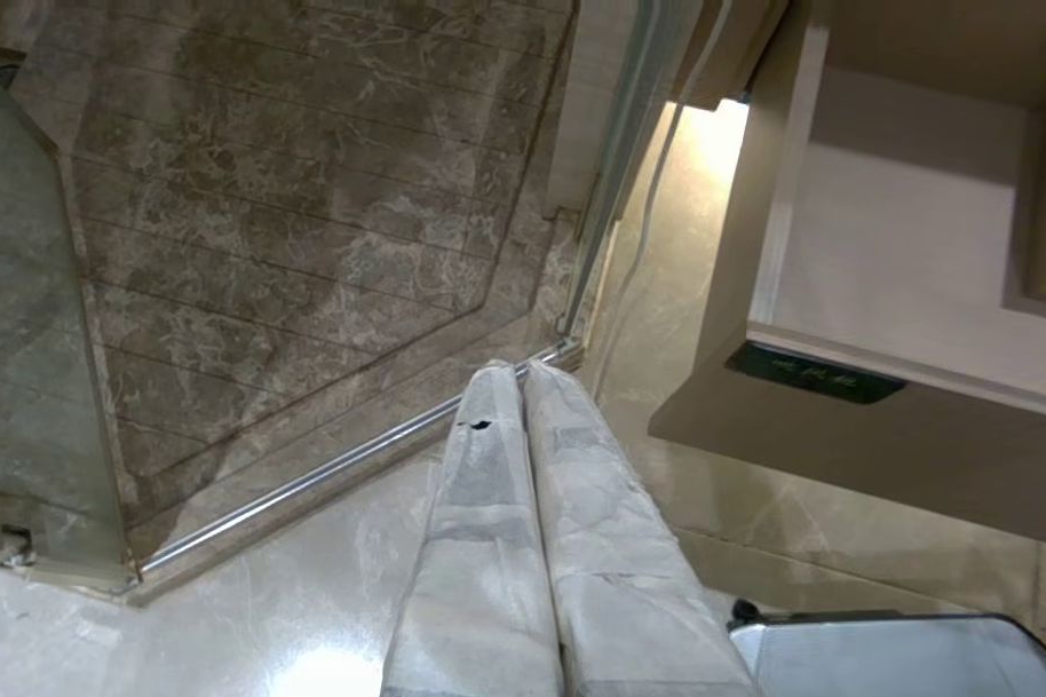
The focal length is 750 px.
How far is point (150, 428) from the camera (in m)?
0.839
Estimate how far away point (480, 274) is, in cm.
89.7
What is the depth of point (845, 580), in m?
0.829
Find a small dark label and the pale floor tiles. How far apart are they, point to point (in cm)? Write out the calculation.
Small dark label: at (814, 373), depth ≈ 46.7 cm
Pale floor tiles: at (64, 688), depth ≈ 77.9 cm
Gap across the image ≈ 70.1 cm
Depth gap = 77.9 - 46.7 = 31.2 cm
Straight-line distance = √(gap across the image² + depth gap²) = √(70.1² + 31.2²) = 76.7 cm
